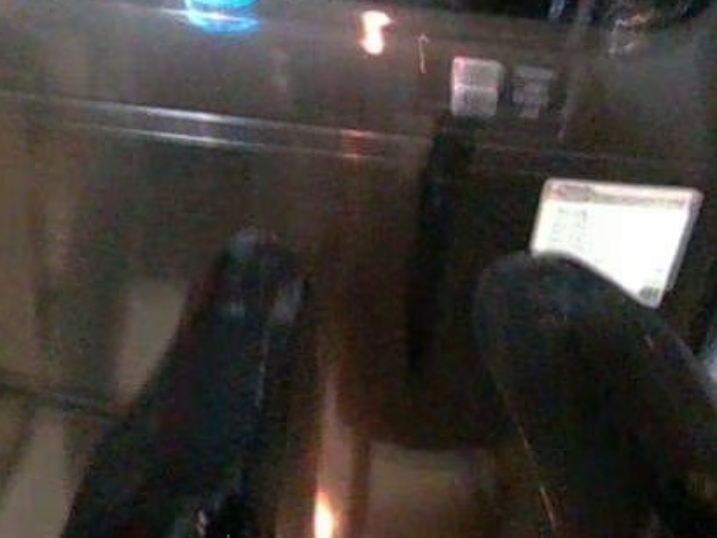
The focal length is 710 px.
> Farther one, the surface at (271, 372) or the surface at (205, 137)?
surface at (205, 137)
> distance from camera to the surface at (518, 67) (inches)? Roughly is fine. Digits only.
11
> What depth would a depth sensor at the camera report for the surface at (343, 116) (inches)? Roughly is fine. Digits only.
11
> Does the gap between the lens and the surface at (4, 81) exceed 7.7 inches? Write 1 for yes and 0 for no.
1
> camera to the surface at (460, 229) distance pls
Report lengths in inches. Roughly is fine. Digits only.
11
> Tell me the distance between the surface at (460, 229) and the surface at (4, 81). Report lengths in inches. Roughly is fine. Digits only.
8
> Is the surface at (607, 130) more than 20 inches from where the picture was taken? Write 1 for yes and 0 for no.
0
